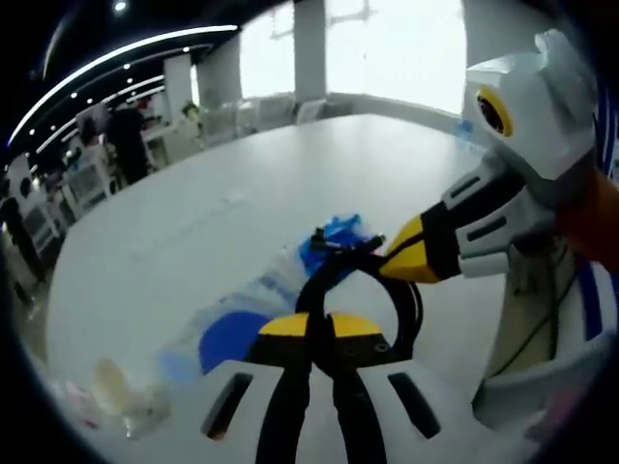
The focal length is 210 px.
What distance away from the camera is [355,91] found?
213.1 cm

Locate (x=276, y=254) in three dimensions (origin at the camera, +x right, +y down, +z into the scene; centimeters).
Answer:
(-6.8, 4.5, 32.9)

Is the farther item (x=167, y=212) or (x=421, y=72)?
(x=421, y=72)

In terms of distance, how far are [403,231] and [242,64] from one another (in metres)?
4.81

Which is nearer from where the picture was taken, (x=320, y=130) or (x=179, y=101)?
(x=320, y=130)

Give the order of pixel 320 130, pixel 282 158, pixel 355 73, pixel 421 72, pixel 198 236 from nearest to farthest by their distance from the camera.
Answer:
pixel 198 236 < pixel 282 158 < pixel 320 130 < pixel 421 72 < pixel 355 73

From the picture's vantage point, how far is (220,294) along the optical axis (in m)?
0.26

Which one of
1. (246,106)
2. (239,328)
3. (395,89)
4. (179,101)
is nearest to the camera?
(239,328)

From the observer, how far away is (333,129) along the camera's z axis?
106.4cm

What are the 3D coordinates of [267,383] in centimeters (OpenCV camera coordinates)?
(-1.6, 4.9, 4.9)

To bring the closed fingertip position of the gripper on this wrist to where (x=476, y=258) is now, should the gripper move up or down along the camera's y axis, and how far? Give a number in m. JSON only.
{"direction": "up", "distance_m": 0.033}

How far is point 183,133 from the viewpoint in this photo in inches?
86.60

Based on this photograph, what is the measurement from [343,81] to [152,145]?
2.83 metres

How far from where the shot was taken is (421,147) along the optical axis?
2.784 feet

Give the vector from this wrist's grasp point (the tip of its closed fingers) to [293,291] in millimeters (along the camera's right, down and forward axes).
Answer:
(-28, 31, 125)

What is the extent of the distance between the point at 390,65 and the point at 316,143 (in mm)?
1862

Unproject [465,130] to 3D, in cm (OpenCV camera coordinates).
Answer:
(95.5, -62.6, 96.4)

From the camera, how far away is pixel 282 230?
1.233 feet

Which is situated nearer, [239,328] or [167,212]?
[239,328]

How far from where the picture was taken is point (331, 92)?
2353 millimetres

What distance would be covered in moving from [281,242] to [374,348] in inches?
11.66

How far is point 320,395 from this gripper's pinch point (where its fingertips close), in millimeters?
133

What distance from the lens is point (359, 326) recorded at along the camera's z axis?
88 mm

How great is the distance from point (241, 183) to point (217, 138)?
1.93 m

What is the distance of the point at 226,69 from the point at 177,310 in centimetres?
533.4

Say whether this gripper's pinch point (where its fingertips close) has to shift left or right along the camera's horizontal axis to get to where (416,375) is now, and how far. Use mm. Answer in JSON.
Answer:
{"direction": "right", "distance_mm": 36}

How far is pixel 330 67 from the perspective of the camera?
7.013ft
